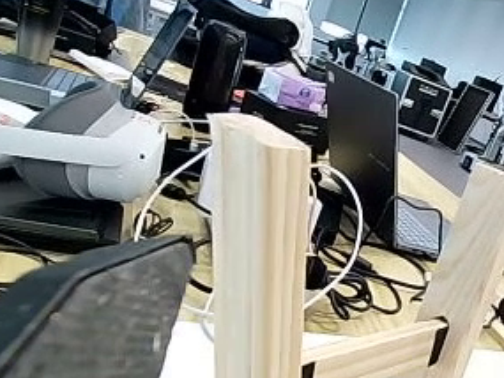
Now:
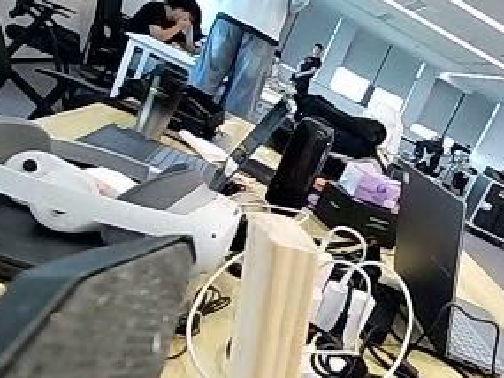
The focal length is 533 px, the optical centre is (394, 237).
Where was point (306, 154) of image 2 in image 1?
[219, 64]
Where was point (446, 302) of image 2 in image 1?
[389, 197]
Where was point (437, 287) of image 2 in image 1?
[378, 183]
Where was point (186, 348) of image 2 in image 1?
hidden
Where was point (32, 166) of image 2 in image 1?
out of view
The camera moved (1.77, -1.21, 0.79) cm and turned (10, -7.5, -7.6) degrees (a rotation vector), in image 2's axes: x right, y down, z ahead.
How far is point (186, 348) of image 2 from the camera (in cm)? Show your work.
In image 1: hidden, so can't triangulate
Depth ≈ 52.2 cm
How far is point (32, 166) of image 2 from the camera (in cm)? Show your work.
In image 1: out of view, so can't triangulate
Depth ≈ 59.7 cm
